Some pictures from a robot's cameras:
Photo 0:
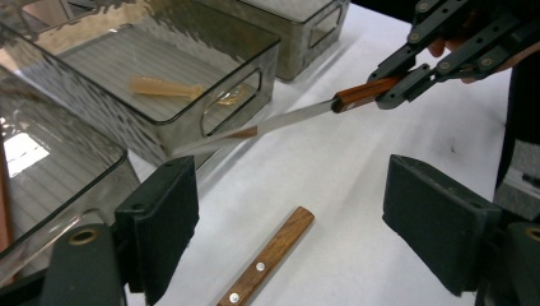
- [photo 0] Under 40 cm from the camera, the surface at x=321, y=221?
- Yes.
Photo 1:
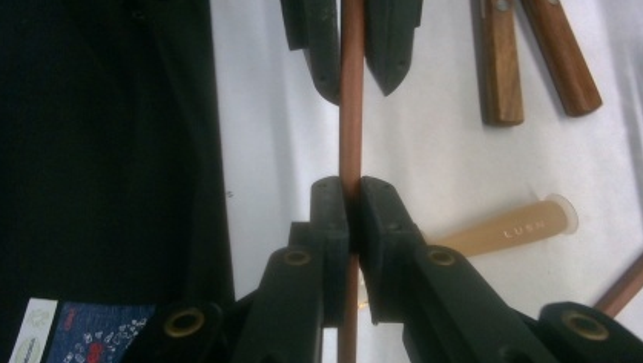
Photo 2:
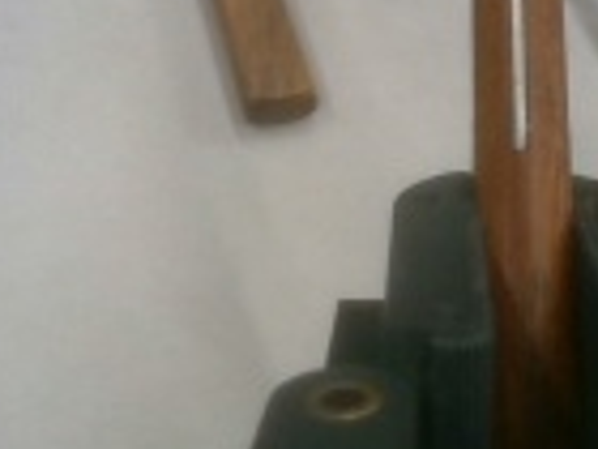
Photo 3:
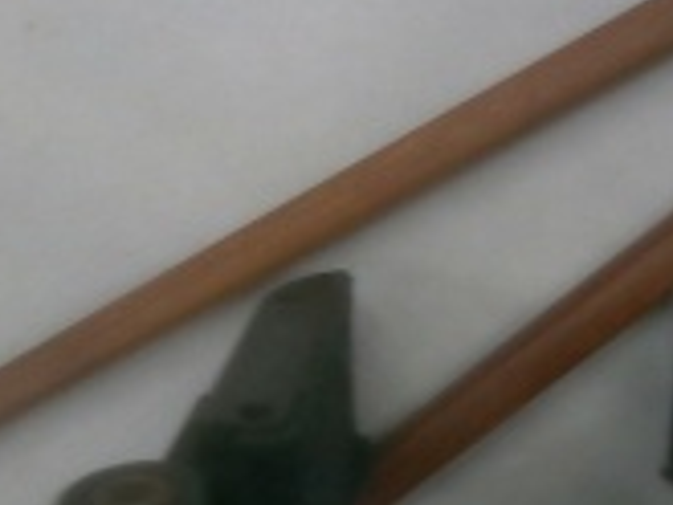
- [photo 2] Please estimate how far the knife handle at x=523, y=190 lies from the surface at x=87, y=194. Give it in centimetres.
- Around 12.7 cm.
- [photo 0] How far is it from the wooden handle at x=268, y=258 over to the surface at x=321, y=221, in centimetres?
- Around 5.9 cm, point to point.
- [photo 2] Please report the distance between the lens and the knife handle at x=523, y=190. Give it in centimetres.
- The camera is 8.7 cm from the knife handle at x=523, y=190.
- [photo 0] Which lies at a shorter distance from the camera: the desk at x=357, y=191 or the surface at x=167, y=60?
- Should be the desk at x=357, y=191.
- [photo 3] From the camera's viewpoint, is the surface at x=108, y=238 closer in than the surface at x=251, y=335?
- No.
